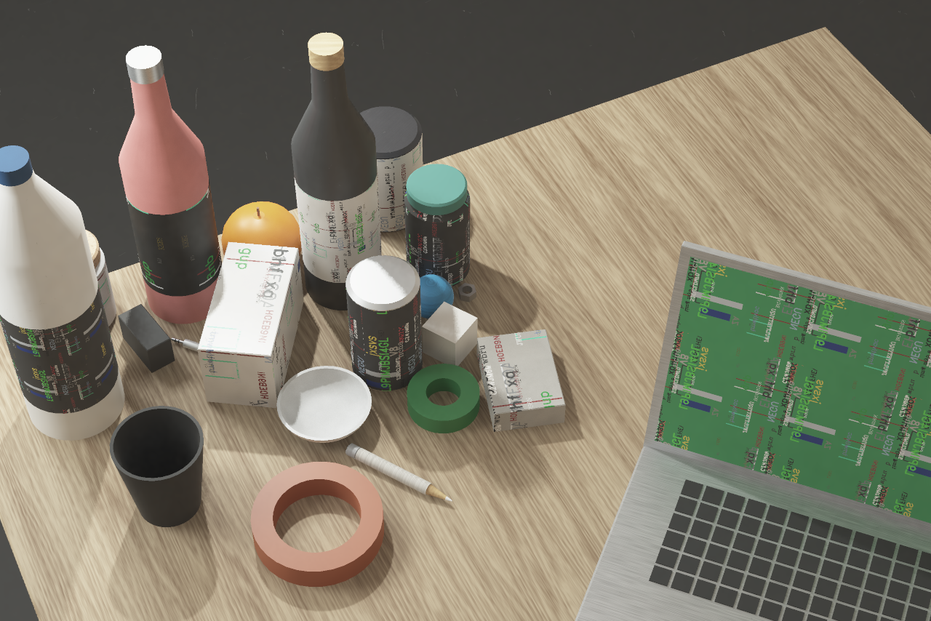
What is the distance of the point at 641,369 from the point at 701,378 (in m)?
0.140

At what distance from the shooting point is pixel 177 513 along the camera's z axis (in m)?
1.483

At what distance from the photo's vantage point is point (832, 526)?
1487 millimetres

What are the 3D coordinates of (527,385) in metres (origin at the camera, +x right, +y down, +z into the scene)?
(0.057, 0.069, 1.569)

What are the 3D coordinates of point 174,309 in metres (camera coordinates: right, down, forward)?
(-0.277, -0.001, 1.637)

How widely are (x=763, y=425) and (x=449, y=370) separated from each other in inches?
11.59

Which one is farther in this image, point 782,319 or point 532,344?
point 532,344

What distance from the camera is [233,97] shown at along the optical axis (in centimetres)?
300.0

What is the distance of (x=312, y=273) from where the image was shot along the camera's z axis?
1641 mm

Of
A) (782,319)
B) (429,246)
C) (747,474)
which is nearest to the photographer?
(782,319)

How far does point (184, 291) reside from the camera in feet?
5.309

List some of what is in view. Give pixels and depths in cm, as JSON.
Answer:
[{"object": "bottle", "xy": [53, 307], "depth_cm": 142.8}]

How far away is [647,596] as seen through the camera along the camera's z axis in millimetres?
1440

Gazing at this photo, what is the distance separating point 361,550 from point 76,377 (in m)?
0.293

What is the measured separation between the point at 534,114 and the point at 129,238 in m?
0.725

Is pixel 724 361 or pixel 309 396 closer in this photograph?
pixel 724 361

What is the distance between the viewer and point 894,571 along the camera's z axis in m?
1.455

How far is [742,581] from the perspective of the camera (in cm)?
145.0
